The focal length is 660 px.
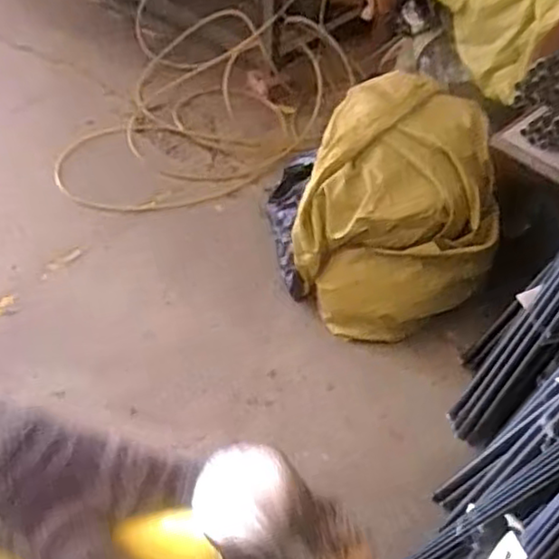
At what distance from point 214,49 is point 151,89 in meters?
0.39

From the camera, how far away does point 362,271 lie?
154.2 centimetres

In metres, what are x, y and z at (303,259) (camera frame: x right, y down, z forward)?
(0.058, -0.041, 1.554)

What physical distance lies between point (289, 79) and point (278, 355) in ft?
3.49

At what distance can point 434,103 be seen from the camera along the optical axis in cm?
163.1

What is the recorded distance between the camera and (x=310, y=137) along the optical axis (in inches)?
84.12

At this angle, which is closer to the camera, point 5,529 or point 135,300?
point 5,529

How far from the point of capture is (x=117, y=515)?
0.27 m

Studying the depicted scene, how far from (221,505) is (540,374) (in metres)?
1.14

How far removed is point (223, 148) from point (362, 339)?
2.683 ft

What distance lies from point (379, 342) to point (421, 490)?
0.41 metres

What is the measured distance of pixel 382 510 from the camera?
4.390ft

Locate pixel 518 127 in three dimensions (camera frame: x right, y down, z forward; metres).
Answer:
(0.486, -0.302, 1.368)

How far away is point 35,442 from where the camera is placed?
27.6 centimetres

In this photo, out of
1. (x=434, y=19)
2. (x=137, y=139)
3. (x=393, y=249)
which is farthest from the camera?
(x=137, y=139)

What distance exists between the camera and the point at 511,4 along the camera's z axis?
164.6cm

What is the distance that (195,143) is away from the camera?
2104 mm

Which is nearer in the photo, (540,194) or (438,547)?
(438,547)

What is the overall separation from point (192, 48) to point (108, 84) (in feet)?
1.17

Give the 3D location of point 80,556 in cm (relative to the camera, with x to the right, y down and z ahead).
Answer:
(-7.9, 11.0, 25.4)

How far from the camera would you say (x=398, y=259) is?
1525 millimetres

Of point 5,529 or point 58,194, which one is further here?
point 58,194

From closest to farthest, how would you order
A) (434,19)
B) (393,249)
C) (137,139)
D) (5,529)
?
(5,529)
(393,249)
(434,19)
(137,139)
